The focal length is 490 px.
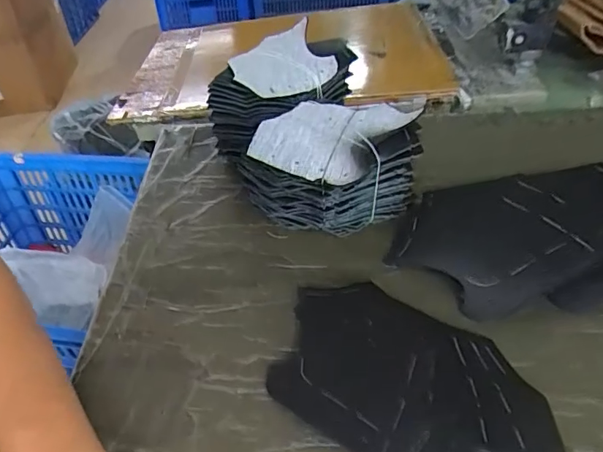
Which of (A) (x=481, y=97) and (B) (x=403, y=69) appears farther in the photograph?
(B) (x=403, y=69)

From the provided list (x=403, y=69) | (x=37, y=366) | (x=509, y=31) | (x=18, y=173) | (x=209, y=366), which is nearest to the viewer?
(x=37, y=366)

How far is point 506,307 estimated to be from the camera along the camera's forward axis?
399mm

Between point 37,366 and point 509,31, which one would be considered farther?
point 509,31

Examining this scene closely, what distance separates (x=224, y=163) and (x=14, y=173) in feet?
2.158

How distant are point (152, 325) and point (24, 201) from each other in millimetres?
786

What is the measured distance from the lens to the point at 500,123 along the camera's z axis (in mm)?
590

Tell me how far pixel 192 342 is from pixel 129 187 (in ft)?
2.068

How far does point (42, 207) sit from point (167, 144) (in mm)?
592

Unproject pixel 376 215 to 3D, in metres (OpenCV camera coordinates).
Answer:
(0.068, -0.009, 0.472)

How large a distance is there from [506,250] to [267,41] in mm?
331

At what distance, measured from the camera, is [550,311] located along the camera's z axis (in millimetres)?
403

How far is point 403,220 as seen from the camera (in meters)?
0.468

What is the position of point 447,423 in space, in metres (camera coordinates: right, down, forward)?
(0.088, 0.122, 0.318)

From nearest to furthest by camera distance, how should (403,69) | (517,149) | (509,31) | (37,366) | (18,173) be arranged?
1. (37,366)
2. (517,149)
3. (509,31)
4. (403,69)
5. (18,173)

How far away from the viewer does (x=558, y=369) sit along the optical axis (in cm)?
37.1

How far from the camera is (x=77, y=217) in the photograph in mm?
1007

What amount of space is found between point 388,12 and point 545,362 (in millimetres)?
695

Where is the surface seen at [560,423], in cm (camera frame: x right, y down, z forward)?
(16.4, 12.7, 34.2)

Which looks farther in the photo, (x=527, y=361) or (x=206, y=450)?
(x=527, y=361)

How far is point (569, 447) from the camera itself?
1.086 feet

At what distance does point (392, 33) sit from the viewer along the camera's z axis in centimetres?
84.7

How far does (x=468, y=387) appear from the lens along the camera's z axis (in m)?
0.341
